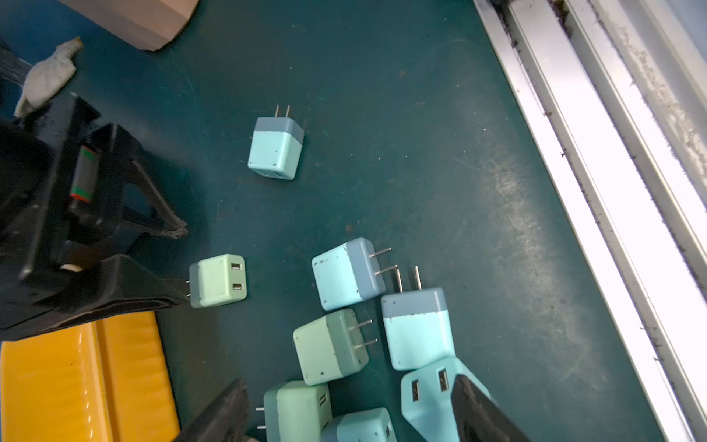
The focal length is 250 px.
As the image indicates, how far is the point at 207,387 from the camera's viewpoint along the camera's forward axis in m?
0.236

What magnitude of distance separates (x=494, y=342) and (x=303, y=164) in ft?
0.653

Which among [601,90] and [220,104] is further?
[220,104]

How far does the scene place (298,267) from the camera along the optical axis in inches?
8.60

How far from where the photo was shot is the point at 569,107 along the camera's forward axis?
0.164m

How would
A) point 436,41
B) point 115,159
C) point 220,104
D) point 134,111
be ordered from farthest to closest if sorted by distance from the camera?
point 134,111, point 220,104, point 436,41, point 115,159

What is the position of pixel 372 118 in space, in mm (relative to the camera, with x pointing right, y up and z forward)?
(19, 92, 212)

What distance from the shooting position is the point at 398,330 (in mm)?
160

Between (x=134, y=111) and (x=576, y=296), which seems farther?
(x=134, y=111)

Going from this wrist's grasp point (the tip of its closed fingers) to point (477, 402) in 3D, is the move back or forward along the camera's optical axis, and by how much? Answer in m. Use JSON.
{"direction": "back", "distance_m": 0.020}

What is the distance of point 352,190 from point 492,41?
0.486ft

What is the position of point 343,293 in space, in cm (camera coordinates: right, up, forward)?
(-0.4, -3.9, 17.4)

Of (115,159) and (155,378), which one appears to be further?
(155,378)

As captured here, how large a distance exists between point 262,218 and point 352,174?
0.097 m

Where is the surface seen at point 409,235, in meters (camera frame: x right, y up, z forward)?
(0.046, -0.002, 0.189)

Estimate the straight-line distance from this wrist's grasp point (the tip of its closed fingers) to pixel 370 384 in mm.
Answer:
107

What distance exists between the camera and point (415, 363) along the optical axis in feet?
0.506

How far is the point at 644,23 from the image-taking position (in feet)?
0.508

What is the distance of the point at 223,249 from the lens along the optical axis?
9.83 inches

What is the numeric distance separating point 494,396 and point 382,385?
0.240ft

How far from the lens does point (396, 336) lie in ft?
0.527

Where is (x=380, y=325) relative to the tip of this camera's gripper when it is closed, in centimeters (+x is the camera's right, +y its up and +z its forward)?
(2.3, -1.4, 9.2)

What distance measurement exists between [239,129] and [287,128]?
0.089 metres

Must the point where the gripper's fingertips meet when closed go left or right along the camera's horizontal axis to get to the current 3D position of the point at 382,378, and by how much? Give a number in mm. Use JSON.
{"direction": "right", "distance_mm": 24}

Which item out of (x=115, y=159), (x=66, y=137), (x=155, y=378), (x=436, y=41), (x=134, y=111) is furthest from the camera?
(x=134, y=111)

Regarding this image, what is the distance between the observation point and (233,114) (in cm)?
27.0

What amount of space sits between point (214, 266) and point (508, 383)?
0.771ft
